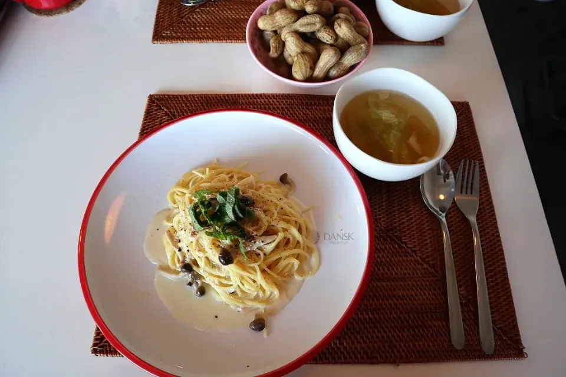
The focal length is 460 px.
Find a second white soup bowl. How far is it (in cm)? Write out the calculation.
Position in the image: (410, 91)
Endpoints: (333, 133), (454, 109)
Apparent span = √((454 - 333)² + (133 - 109)²) = 123 px
Actual span ≈ 11.8 cm
Distance = focal length · actual span / apparent span = 460 · 11.8 / 123 = 44.1 cm
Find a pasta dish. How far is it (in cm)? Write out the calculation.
Position in the image: (238, 237)
Endpoints: (170, 191), (304, 278)
Apparent span = √((304 - 170)² + (278 - 191)²) = 160 px
Actual span ≈ 14.9 cm
Distance = focal length · actual span / apparent span = 460 · 14.9 / 160 = 42.8 cm
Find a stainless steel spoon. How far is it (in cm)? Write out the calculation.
Position in the image: (440, 207)
Endpoints: (436, 165), (459, 349)
Apparent span = √((459 - 436)² + (349 - 165)²) = 185 px
Actual span ≈ 18.2 cm
Distance = focal length · actual span / apparent span = 460 · 18.2 / 185 = 45.3 cm
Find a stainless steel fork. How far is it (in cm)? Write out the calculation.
Position in the image: (470, 212)
Endpoints: (464, 161), (489, 354)
Apparent span = √((489 - 464)² + (354 - 161)²) = 195 px
Actual span ≈ 19.1 cm
Distance = focal length · actual span / apparent span = 460 · 19.1 / 195 = 45.1 cm
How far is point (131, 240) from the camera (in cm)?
42.6
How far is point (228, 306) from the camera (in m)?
0.411
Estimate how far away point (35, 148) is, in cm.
50.6
